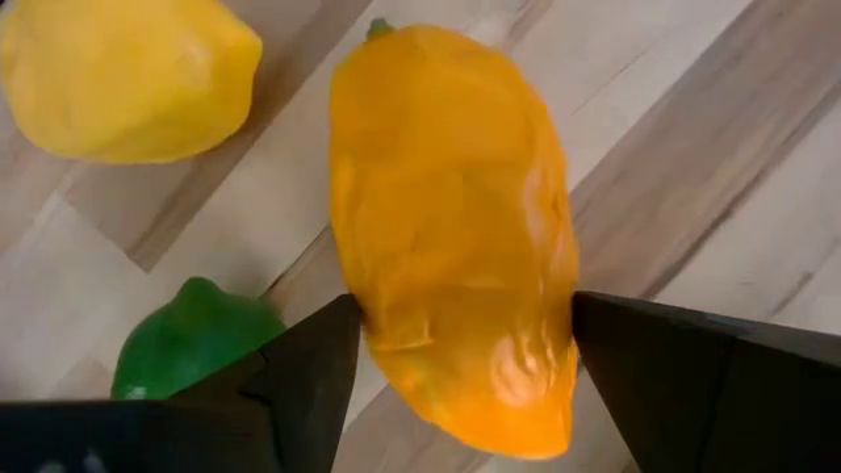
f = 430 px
est. length of the orange mango	96 mm
the orange mango span across	57 mm
the yellow lemon range from camera	103 mm
3D distance between the green lime located at (191, 343) and the orange mango located at (454, 229)	77 mm
